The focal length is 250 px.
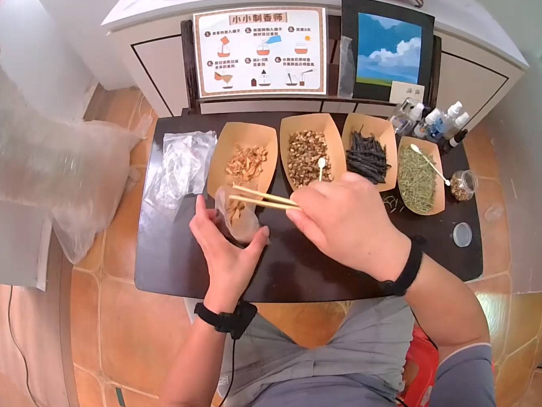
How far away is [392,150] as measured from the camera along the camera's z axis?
473 mm

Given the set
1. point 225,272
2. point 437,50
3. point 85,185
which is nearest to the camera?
point 225,272

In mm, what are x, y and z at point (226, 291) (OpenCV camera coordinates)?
(-66, 137, 369)

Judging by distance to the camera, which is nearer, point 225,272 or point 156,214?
point 225,272

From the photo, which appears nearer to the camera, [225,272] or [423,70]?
[225,272]

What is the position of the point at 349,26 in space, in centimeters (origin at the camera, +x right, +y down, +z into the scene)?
(17.6, -37.2, 41.9)

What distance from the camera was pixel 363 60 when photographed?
471mm

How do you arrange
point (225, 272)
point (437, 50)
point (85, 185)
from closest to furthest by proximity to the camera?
point (225, 272) < point (437, 50) < point (85, 185)

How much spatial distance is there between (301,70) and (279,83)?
58 millimetres

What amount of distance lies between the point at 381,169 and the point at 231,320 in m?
0.400

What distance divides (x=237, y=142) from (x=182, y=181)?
14.0 cm

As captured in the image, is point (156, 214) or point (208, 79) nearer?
point (156, 214)

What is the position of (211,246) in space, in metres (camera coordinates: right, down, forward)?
(-0.091, 0.066, 0.379)

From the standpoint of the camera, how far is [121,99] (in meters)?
1.233

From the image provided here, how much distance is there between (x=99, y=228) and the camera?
3.294 feet

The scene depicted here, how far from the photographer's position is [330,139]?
48.6 cm

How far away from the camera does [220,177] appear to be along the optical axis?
1.567 ft

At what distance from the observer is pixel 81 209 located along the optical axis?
843 millimetres

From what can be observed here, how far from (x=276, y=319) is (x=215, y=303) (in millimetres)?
725

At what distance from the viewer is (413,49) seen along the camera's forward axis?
43.8 centimetres

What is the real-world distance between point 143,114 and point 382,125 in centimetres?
120.7

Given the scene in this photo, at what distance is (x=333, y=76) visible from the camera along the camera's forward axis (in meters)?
0.506

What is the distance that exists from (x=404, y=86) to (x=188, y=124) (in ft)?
2.619
